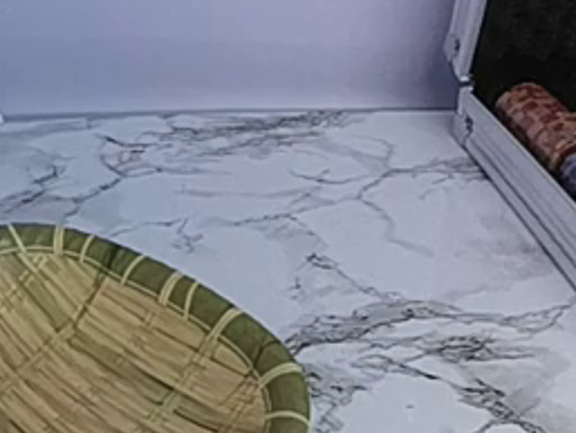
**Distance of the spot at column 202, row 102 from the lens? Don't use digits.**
Nineteen inches.

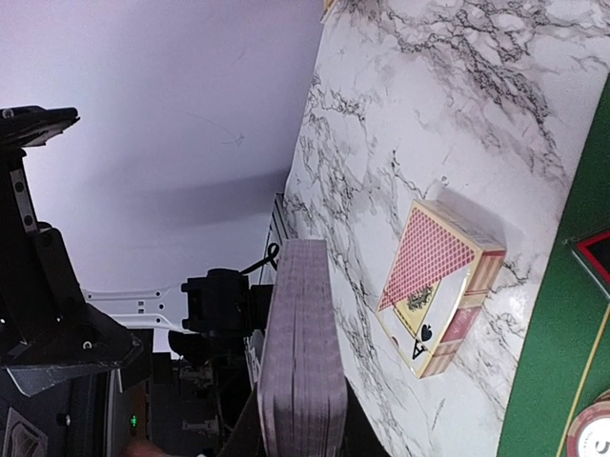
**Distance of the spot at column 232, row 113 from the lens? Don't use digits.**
Nineteen inches.

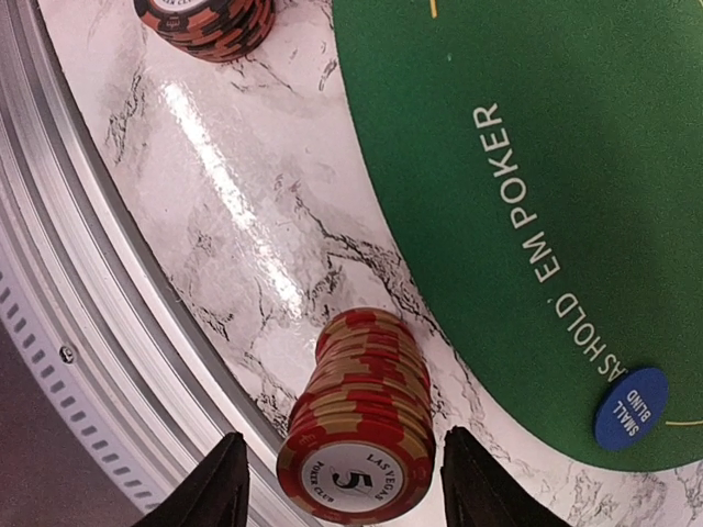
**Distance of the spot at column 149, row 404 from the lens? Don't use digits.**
Seven inches.

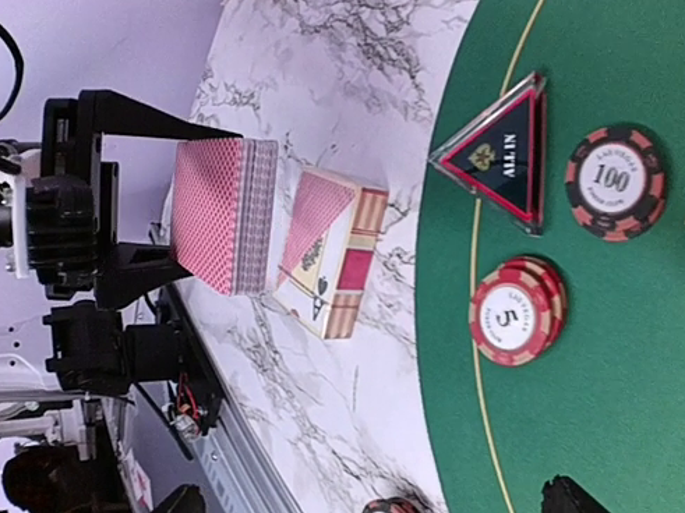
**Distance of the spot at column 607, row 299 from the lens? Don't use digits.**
Six inches.

